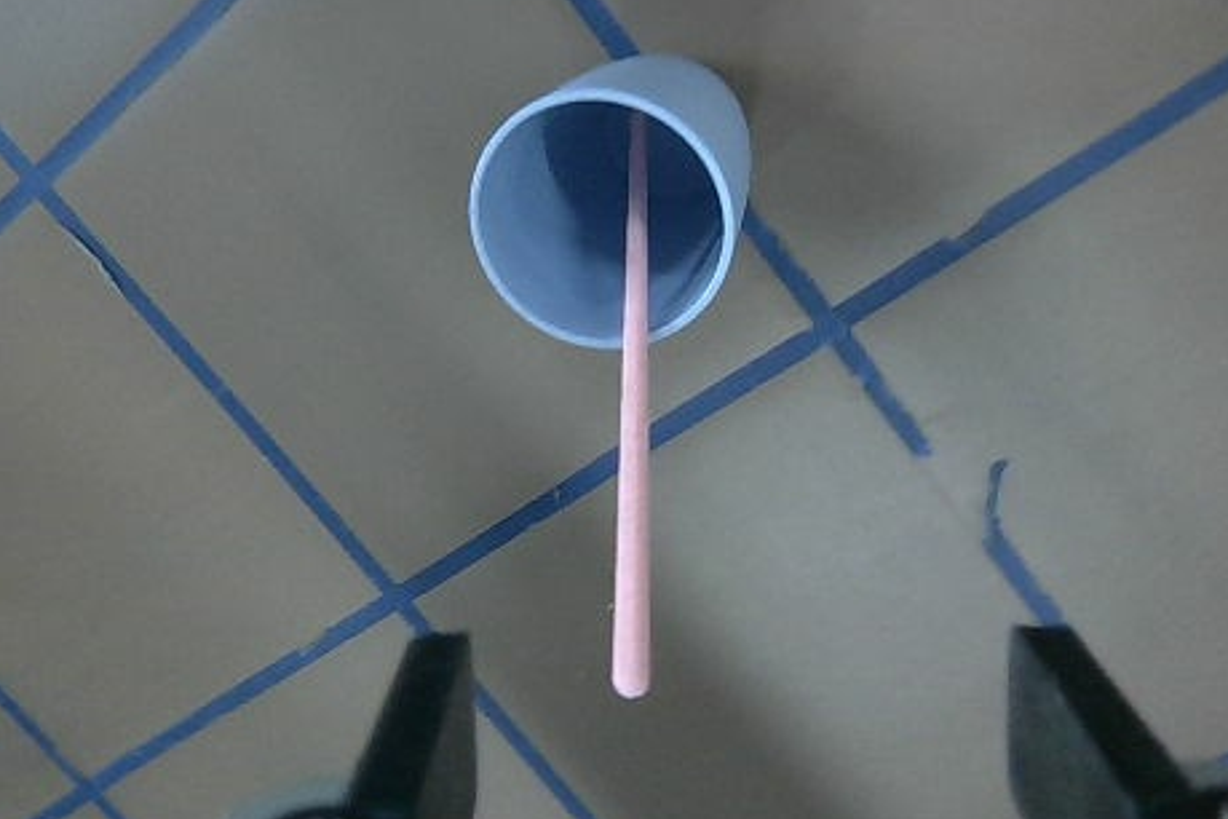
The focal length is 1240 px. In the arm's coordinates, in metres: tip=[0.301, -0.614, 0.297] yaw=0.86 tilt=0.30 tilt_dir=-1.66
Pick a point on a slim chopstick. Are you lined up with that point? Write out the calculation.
Slim chopstick: at (627, 477)
Spot straight below the gripper: (883, 166)
Error right in the image ≈ -0.057 m
Error up in the image ≈ -0.054 m
Image right, in the arm's axes = (cos(yaw), sin(yaw)) = (cos(0.86), sin(0.86)) = (0.652, 0.758)
Image up, in the arm's axes = (-sin(yaw), cos(yaw)) = (-0.758, 0.652)
Move = error right × image right + error up × image up = -0.057 × (0.652, 0.758) + (-0.054) × (-0.758, 0.652) = (0.004, -0.078) m
Goal = tip + move = (0.301, -0.614) + (0.004, -0.078) = (0.305, -0.692) m
Distance to move = √(0.004² + (-0.078)²) = 0.078 m
Lined up (within 0.02 m)? 0.078 ≥ 0.02, so no
